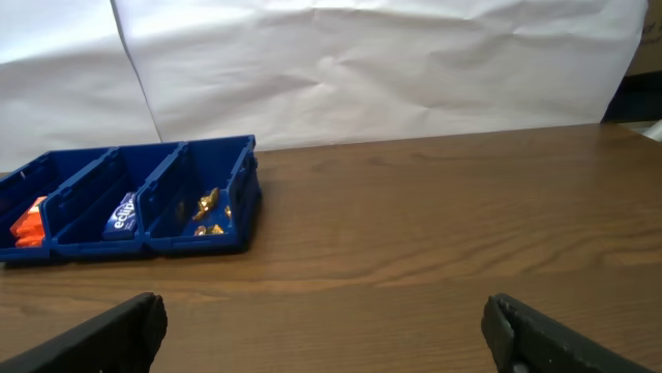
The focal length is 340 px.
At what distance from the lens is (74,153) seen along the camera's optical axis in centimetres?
47.6

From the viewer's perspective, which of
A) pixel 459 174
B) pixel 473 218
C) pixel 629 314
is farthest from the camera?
pixel 459 174

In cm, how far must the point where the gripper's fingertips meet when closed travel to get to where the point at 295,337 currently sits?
20.8

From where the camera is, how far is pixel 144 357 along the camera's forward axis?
87 millimetres

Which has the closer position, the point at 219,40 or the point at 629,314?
the point at 629,314

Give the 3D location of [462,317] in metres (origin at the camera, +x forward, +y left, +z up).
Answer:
(0.287, -0.114, -0.108)

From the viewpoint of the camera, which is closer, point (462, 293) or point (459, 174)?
point (462, 293)

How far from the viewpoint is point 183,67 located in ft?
1.777

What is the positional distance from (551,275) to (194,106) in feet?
1.819

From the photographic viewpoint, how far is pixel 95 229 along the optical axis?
1.337ft

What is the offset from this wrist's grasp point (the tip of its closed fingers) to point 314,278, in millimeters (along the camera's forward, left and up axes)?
(241, 14, -58)

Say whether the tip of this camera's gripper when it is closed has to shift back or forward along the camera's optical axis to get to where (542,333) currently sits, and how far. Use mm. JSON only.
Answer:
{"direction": "back", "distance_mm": 25}

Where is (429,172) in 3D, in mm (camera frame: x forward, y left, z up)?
(510, -152, 26)

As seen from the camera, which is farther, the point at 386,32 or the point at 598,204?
the point at 386,32

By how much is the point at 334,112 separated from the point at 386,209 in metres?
0.232

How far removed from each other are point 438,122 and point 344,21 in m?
0.240

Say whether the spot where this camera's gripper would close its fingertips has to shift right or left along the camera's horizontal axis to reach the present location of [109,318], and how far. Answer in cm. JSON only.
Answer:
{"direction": "left", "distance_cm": 4.9}

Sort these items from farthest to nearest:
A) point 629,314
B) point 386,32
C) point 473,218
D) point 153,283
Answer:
point 386,32
point 473,218
point 153,283
point 629,314

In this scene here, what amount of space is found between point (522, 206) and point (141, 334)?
43.9cm

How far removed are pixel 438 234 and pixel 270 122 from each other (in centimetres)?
35.2

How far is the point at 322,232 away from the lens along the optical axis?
404 mm

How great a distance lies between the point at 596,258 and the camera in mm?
333

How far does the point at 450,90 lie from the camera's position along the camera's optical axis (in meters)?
0.583

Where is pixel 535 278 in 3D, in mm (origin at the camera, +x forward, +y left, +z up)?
(317, -195, -83)

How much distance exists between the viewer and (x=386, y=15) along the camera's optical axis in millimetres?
519

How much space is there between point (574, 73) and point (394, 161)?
0.352m

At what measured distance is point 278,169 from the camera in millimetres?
559
